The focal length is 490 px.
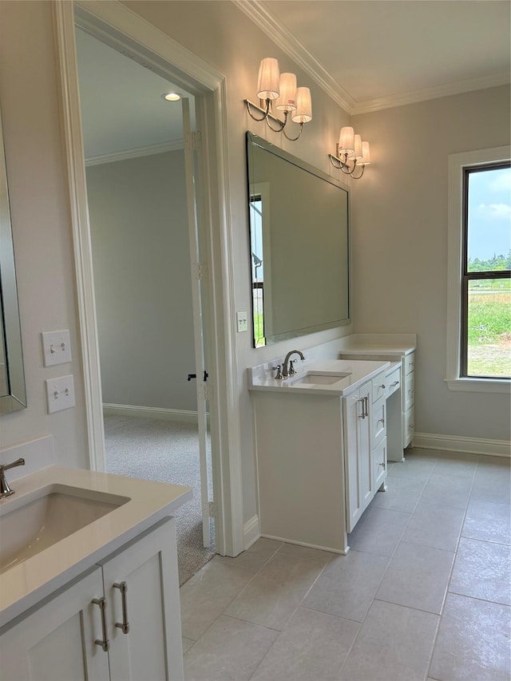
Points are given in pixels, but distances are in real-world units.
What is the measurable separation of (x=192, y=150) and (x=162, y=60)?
1.57 feet

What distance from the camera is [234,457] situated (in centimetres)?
252

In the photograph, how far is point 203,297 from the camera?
247 centimetres

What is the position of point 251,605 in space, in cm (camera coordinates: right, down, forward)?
(-2, 114, 212)

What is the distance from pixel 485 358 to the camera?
155 inches

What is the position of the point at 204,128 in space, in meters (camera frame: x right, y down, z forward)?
(-0.25, -1.01, 2.36)

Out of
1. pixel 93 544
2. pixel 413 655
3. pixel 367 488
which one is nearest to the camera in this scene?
pixel 93 544

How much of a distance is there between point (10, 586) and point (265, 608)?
4.85 feet

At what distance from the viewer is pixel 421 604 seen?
2104 mm

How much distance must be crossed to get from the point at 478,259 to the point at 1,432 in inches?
143

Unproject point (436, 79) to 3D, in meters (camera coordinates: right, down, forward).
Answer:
(1.34, -1.93, 3.65)

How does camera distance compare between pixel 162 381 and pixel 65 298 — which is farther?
pixel 162 381

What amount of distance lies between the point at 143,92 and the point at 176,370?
8.67ft

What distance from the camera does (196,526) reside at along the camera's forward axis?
2873 mm

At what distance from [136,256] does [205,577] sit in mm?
3649

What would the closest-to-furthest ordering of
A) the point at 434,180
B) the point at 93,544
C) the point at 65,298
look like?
the point at 93,544
the point at 65,298
the point at 434,180

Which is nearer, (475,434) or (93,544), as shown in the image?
(93,544)

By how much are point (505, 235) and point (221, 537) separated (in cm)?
302

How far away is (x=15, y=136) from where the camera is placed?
4.45 ft

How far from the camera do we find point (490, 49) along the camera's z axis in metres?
3.22

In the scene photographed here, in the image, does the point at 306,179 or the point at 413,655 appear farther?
the point at 306,179

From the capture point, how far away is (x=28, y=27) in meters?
1.38

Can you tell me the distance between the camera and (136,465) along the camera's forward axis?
398cm
